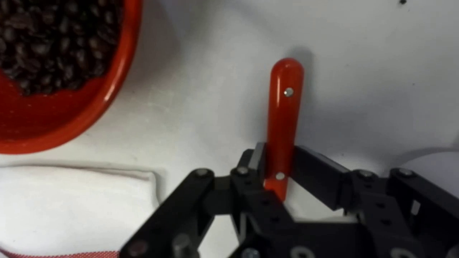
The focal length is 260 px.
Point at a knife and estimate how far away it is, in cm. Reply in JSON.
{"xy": [282, 122], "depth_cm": 14.8}
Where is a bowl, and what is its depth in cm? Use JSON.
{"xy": [117, 78], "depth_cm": 11.2}
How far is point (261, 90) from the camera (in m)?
0.163
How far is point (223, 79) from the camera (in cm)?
16.3
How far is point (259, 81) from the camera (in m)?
0.161
